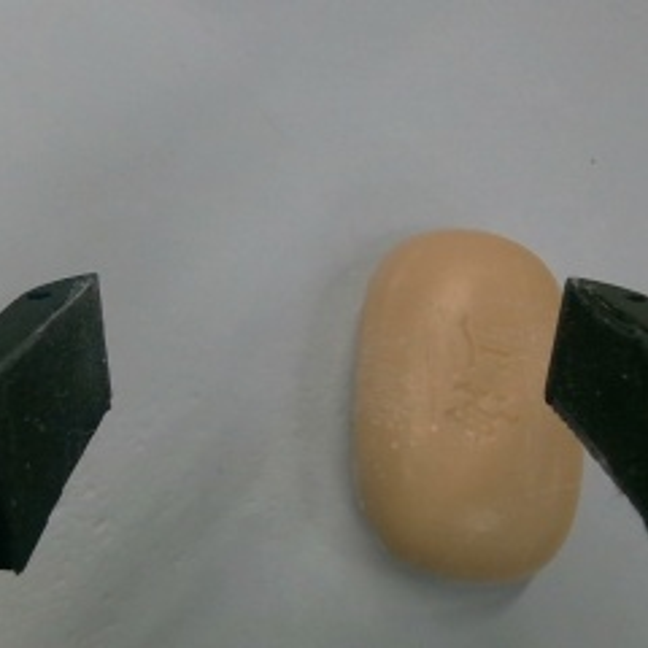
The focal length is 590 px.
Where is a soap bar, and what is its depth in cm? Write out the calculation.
Location: (465, 400)
Opposite edges: (467, 230), (467, 579)
Span in the image = 579 − 230 = 349 px
Physical span ≈ 9.2 cm
Depth = focal length × physical span / span in the image = 590 × 9.2 / 349 = 15.6 cm
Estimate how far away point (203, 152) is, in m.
0.196
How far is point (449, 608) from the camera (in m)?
0.150
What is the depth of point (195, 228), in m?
0.186
